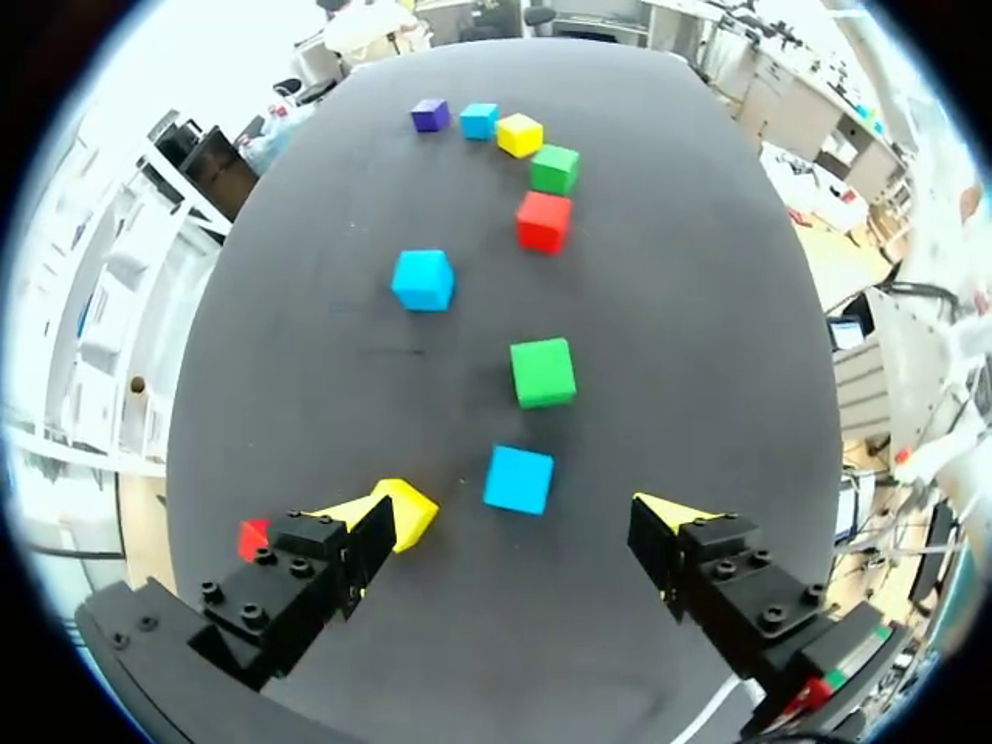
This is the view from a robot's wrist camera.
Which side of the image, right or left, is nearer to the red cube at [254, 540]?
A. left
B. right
A
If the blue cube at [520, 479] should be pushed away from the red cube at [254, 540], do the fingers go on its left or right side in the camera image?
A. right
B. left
B
